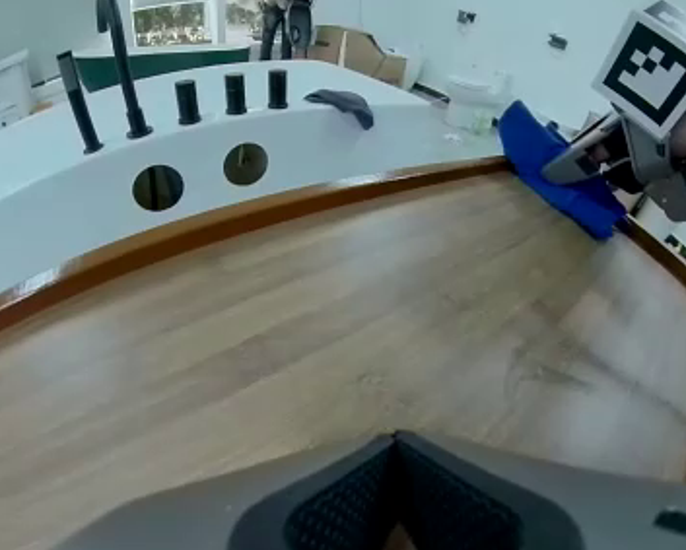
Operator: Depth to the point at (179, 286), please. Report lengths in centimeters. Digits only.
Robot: 15.4
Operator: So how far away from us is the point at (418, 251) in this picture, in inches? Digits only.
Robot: 7.5
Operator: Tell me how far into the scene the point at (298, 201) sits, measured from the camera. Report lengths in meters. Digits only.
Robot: 0.196
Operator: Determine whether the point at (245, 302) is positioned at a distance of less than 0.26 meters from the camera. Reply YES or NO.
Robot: YES
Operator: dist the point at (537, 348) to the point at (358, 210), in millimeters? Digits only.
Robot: 151
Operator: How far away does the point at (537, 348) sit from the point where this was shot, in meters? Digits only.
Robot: 0.148
